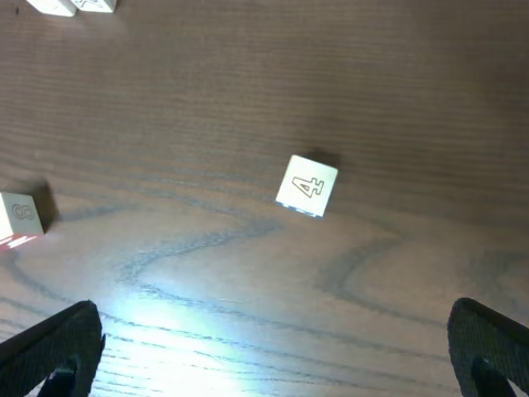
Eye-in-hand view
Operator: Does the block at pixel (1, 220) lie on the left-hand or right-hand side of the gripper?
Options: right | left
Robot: left
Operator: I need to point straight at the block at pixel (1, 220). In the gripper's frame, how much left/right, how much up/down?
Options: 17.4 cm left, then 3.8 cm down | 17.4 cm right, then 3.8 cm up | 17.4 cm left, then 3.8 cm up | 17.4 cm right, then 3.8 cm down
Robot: 17.4 cm left, then 3.8 cm down
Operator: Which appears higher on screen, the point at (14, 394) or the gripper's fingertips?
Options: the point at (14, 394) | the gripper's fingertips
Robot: the gripper's fingertips
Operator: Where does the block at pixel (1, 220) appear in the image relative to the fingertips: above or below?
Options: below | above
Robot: above
